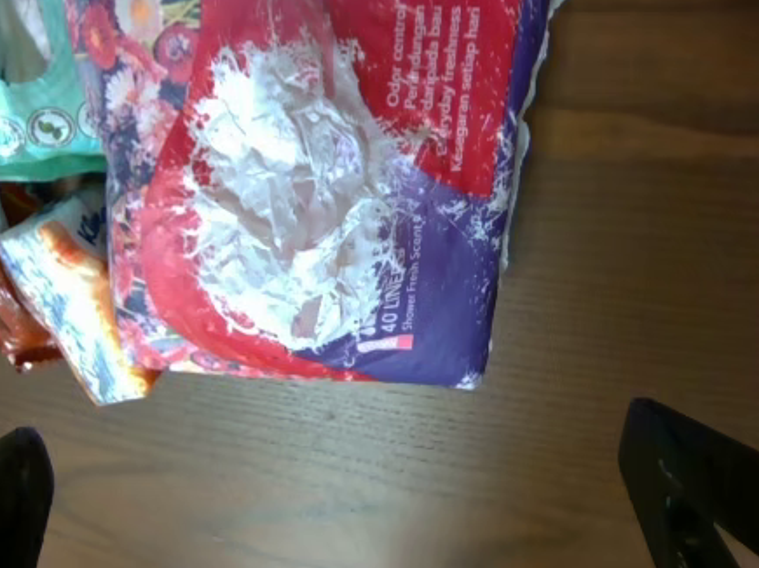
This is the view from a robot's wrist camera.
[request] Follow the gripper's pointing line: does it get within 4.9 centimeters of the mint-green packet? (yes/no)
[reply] No.
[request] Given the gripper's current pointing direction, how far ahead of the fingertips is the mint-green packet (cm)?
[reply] 10.6 centimeters.
